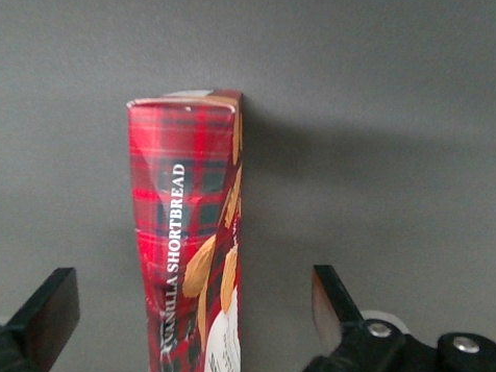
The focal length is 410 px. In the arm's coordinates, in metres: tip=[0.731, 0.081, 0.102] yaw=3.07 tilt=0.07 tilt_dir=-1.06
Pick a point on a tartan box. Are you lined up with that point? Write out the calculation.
Tartan box: at (188, 229)
Going straight down, the gripper lands at: (191, 270)
Error right in the image ~ 0.000 m
Error up in the image ~ 0.022 m
Image right, in the arm's axes = (cos(yaw), sin(yaw)) = (cos(3.07), sin(3.07)) = (-0.997, 0.072)
Image up, in the arm's axes = (-sin(yaw), cos(yaw)) = (-0.072, -0.997)
Move = error right * image right + error up * image up = 0.000 * (-0.997, 0.072) + 0.022 * (-0.072, -0.997) = (-0.002, -0.022) m
Goal = tip + move = (0.731, 0.081) + (-0.002, -0.022) = (0.729, 0.059) m
Distance to move = sqrt((-0.002)**2 + (-0.022)**2) = 0.022 m
Lined up (within 0.02 m)? 0.022 >= 0.02, so no
